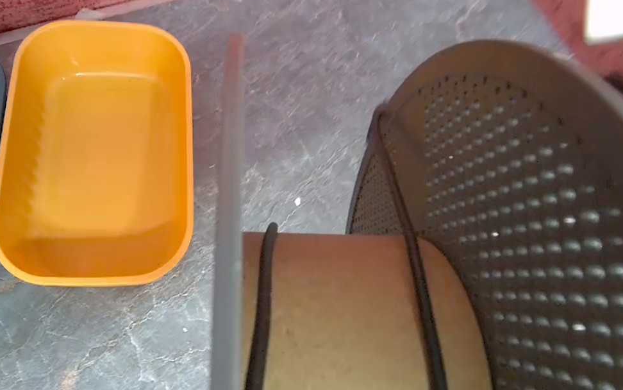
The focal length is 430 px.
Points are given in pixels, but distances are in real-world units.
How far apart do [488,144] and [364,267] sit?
4.0cm

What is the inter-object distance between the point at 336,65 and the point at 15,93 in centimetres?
36.0

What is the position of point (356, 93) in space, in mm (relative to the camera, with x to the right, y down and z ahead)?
(48, -113, 544)

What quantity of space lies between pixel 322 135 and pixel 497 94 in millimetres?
400

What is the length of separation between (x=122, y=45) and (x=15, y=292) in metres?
0.250

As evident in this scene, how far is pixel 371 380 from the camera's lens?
0.337ft

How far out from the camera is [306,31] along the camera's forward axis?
21.97 inches

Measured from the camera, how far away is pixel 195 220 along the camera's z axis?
1.395 ft

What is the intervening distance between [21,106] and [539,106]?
1.344 ft

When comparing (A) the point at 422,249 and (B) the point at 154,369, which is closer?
(A) the point at 422,249

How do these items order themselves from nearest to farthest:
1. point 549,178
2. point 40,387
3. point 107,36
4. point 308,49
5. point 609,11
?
1. point 549,178
2. point 609,11
3. point 40,387
4. point 107,36
5. point 308,49

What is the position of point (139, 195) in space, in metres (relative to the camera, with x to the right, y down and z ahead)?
(-0.175, 0.000, 0.413)

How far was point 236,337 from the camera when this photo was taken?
2.49 inches

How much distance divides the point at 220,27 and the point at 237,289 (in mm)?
507

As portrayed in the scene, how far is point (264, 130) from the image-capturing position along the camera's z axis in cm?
48.7

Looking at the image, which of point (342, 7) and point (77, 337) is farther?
point (342, 7)

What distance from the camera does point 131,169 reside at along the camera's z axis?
0.420 meters

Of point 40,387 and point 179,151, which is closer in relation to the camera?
point 40,387

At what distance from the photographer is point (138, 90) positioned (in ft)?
1.482

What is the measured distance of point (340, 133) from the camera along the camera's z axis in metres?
0.516

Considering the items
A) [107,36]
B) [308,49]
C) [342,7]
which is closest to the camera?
[107,36]

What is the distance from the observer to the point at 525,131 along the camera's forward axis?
0.103m

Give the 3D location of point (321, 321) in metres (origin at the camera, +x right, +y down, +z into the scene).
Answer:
(0.002, 0.029, 0.106)
